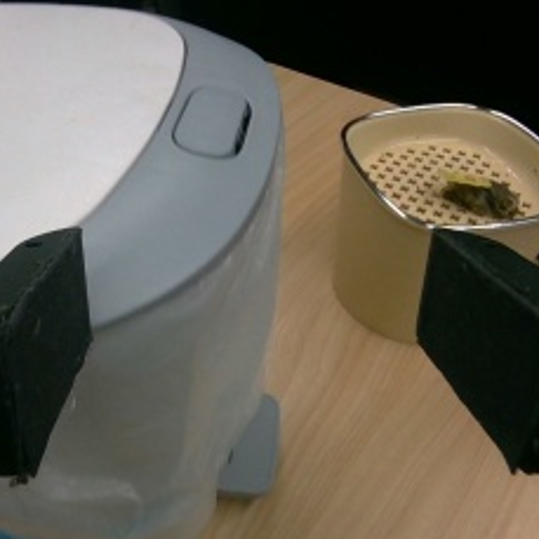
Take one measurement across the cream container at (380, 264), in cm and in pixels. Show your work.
Actual size ≈ 17.5 cm
Edges: (334, 267), (527, 127)
Size in the image = √((527 - 334)² + (267 - 127)²) = 238 px
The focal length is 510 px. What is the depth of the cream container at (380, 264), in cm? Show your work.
Depth = focal length × actual size / size in the image = 510 × 17.5 / 238 = 37.5 cm
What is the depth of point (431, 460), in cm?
34.0
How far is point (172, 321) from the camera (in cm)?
12.8
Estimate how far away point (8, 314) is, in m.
0.072
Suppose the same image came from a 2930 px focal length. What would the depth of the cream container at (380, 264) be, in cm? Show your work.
Depth = focal length × actual size / size in the image = 2930 × 17.5 / 238 = 215.4 cm
